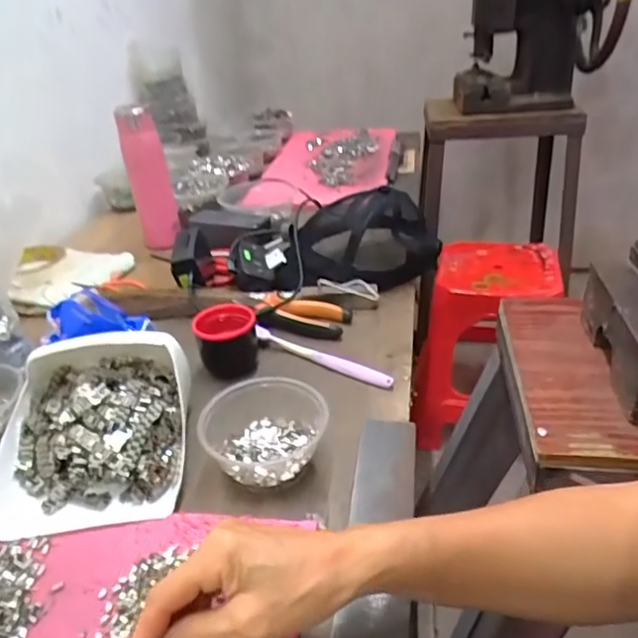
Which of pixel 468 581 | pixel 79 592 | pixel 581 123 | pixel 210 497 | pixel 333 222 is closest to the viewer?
pixel 468 581

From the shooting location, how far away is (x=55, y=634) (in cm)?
35.6

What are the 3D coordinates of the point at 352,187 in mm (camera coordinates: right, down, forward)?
(67, -263, 1108)

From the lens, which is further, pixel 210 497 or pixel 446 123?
pixel 446 123

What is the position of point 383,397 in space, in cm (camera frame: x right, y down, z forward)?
(6.4, 7.8, 54.7)

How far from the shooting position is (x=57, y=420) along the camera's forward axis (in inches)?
18.50

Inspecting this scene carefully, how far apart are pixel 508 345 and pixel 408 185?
1.971 feet

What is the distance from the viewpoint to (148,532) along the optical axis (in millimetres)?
420

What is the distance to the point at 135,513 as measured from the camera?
0.435m

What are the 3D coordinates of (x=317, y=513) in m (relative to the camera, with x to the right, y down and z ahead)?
(-0.001, 0.152, 0.433)

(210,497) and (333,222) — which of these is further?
(333,222)

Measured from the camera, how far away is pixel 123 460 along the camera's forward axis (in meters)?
0.451

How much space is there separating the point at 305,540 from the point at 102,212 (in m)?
0.926

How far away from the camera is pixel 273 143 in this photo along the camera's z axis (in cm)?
133.7

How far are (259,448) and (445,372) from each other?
94.7 cm

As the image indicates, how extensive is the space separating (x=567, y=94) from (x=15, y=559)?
1.579 metres

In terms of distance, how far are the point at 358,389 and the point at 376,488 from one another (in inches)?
5.26

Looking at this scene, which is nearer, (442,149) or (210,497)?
(210,497)

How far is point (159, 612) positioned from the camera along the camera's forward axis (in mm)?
297

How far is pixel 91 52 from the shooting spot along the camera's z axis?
3.377ft

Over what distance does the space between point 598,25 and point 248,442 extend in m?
1.529

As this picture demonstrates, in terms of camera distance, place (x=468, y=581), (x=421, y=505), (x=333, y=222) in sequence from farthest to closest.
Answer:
(x=421, y=505) → (x=333, y=222) → (x=468, y=581)

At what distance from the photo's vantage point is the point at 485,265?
1.343 metres
